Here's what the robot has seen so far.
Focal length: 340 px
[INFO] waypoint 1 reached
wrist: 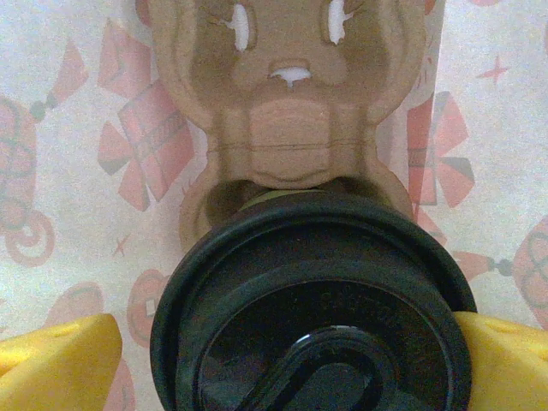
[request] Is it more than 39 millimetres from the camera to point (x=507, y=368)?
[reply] yes
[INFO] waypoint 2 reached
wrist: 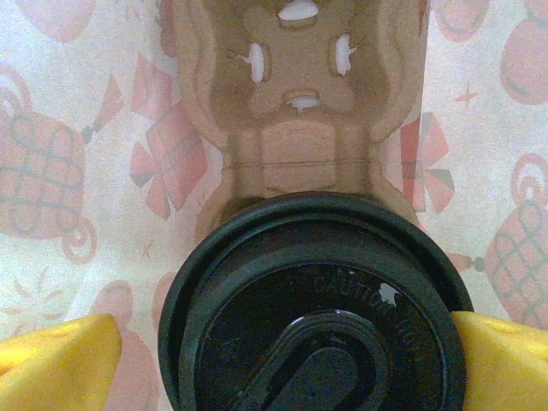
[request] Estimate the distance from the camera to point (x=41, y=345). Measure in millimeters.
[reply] 73
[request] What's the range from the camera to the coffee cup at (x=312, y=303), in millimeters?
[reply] 80
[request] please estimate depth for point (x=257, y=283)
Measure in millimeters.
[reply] 82
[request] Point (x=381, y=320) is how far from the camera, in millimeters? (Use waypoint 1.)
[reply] 75
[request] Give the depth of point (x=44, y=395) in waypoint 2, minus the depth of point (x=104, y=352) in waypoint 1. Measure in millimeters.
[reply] -21
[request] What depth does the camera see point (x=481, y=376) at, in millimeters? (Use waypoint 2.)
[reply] 78
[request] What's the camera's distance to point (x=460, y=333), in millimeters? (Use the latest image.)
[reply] 85
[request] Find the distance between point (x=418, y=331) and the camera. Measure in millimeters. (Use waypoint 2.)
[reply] 79
